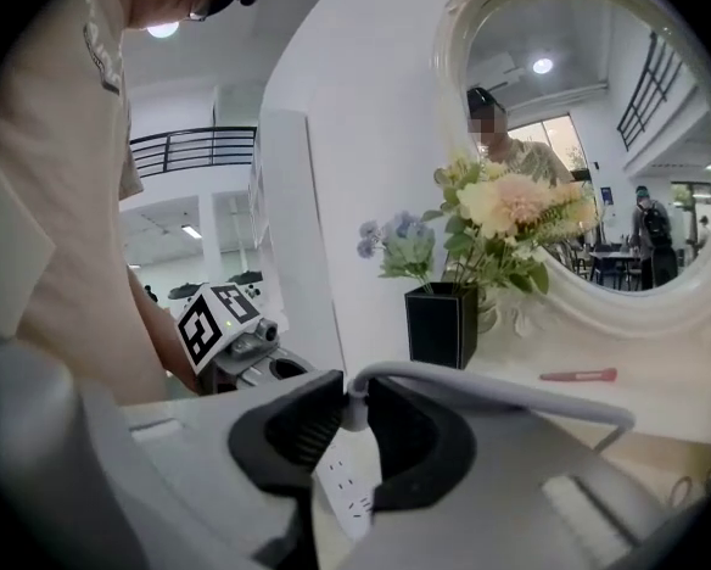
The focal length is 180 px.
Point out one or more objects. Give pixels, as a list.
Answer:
- cable (500, 391)
- small red stick (577, 375)

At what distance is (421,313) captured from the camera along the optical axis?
0.850ft

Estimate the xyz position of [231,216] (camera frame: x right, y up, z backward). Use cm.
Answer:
(-208.2, 115.0, -264.6)

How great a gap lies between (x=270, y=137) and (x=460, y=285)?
1066mm

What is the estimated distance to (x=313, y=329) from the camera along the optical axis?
916 mm

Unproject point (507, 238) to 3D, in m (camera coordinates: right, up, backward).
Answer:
(0.152, 0.046, -0.151)

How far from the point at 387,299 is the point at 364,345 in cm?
28.9

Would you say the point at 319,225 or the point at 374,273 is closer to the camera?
the point at 374,273

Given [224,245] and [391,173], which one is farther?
[224,245]

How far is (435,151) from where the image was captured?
0.316 meters

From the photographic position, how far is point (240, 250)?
2.766m

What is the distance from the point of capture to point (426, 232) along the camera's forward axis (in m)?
0.338

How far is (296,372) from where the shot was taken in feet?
0.696

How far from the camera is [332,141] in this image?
2.106 feet

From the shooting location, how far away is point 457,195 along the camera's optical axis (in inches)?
7.89

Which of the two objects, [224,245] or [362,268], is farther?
[224,245]

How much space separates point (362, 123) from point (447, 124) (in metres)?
0.361

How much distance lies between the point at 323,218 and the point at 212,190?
2787 mm
